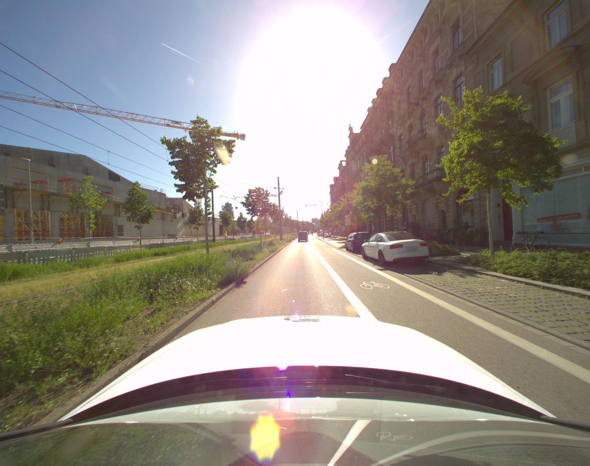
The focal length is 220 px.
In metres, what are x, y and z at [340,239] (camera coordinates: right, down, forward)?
(6.64, 1.17, 35.04)

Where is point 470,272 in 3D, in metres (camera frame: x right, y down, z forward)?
(5.48, 1.30, 7.04)

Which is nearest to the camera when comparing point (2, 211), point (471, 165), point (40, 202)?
point (471, 165)

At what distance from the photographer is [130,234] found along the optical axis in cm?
3881

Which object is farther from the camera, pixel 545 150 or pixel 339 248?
pixel 339 248

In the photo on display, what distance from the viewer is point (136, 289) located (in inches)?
164

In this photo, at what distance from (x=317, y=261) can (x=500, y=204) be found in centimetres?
1145

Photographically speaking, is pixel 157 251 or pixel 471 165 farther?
pixel 157 251

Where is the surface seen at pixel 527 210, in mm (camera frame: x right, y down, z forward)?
(11785, -1073, 11392)

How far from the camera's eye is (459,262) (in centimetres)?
859

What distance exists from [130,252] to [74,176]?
85.1 feet

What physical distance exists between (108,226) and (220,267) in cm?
4588

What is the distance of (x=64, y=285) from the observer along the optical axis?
24.7ft

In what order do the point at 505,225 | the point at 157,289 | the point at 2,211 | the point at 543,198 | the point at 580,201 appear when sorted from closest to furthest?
the point at 157,289
the point at 580,201
the point at 543,198
the point at 505,225
the point at 2,211

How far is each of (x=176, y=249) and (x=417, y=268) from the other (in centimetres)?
1943

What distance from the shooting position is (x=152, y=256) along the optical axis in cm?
1649

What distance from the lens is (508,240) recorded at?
1208 centimetres

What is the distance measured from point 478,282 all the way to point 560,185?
862 cm

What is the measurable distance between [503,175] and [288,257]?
10.3 meters

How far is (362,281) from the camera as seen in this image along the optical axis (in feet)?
22.2

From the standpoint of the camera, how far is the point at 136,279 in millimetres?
4967

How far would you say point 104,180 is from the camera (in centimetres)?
3463

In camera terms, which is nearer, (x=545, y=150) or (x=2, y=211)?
(x=545, y=150)
